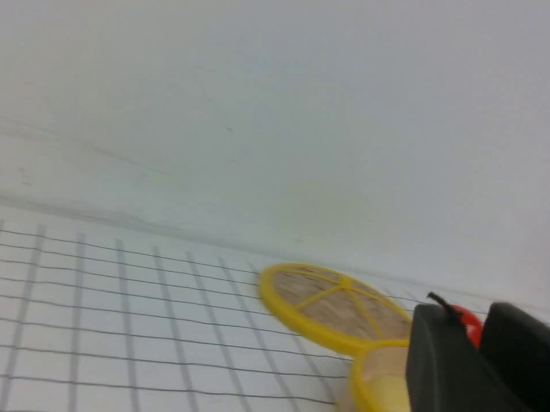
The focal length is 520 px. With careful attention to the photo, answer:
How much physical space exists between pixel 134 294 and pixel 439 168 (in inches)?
21.02

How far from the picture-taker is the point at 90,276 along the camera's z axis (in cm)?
56.2

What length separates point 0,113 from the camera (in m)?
0.630

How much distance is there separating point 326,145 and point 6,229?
44.2cm

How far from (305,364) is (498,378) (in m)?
0.464

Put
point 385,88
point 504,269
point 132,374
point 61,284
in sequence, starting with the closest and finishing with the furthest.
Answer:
point 132,374, point 61,284, point 385,88, point 504,269

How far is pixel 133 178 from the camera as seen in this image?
0.706m

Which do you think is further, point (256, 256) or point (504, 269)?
point (504, 269)

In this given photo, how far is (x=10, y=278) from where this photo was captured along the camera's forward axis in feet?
1.649

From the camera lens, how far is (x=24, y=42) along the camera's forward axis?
612 mm

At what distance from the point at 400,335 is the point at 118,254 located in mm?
361

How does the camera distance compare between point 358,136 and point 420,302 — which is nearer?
point 358,136

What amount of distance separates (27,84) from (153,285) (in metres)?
0.291

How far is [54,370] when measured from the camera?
0.406m

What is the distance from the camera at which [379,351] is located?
49.8 centimetres

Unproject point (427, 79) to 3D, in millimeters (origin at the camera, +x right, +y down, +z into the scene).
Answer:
(228, -189, 785)

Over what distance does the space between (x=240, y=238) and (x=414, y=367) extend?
680 millimetres

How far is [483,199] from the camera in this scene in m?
0.899

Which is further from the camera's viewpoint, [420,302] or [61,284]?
[420,302]

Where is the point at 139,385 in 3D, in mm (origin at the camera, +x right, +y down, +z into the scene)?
(-111, 148, 422)

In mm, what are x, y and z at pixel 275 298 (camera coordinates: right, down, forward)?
(1, 113, 629)

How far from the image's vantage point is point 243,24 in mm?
677

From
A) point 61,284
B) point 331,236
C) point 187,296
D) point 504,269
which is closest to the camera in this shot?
point 61,284
